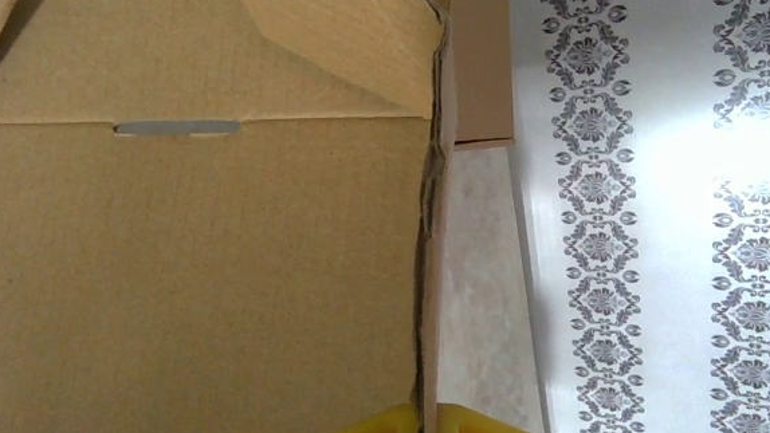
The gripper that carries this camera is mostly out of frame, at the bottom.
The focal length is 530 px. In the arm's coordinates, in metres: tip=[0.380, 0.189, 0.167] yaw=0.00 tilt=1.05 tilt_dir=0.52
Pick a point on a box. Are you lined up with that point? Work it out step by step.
Box: pixel (195, 294)
Spot straight below the gripper: (167, 367)
Error right in the image ≈ 0.007 m
Error up in the image ≈ 0.019 m
Image right, in the arm's axes = (cos(yaw), sin(yaw)) = (cos(0.00), sin(0.00)) = (1.000, 0.000)
Image up, in the arm's axes = (-sin(yaw), cos(yaw)) = (0.000, 1.000)
Move = error right × image right + error up × image up = 0.007 × (1.000, 0.000) + 0.019 × (0.000, 1.000) = (0.007, 0.019) m
Target = tip + move = (0.380, 0.189) + (0.007, 0.019) = (0.387, 0.208) m
Length of the move = √(0.007² + 0.019²) = 0.02025 m
Lined up (within 0.02 m)? 0.02025 ≥ 0.02, so no
